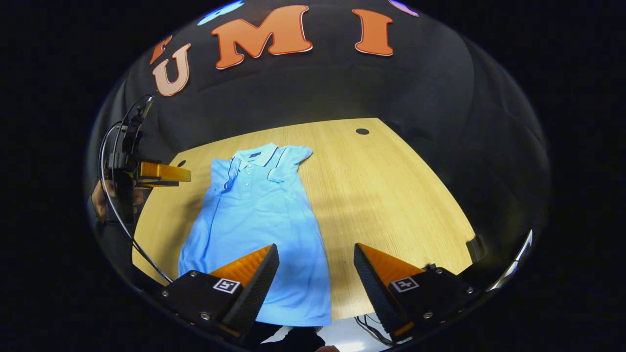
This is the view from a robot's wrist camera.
Prompt: From where this photo was taken, how far away is the point at [266, 154]? Reply in plain English.
Response: The distance from the camera to the point at [266, 154] comes out to 48.8 centimeters.

Prompt: From where this photo was taken, how far away is the point at [390, 264]? Reply in plain English.
Response: The distance from the camera to the point at [390, 264] comes out to 9.3 centimeters.

Prompt: From where this photo was taken, how far away is the point at [416, 85]? Reply in plain English.
Response: The distance from the camera to the point at [416, 85] comes out to 44.1 centimeters.

Prompt: From where this photo was taken, how far away is the point at [191, 142]? Reply in plain English.
Response: The distance from the camera to the point at [191, 142] comes out to 61.0 centimeters.

Prompt: From where this photo was taken, how far away is the point at [396, 277]? Reply in plain English.
Response: The distance from the camera to the point at [396, 277] comes out to 7.2 centimeters.

Prompt: From where this photo was taken, how far away is the point at [285, 170]? Reply in plain English.
Response: The distance from the camera to the point at [285, 170] comes out to 40.6 centimeters.

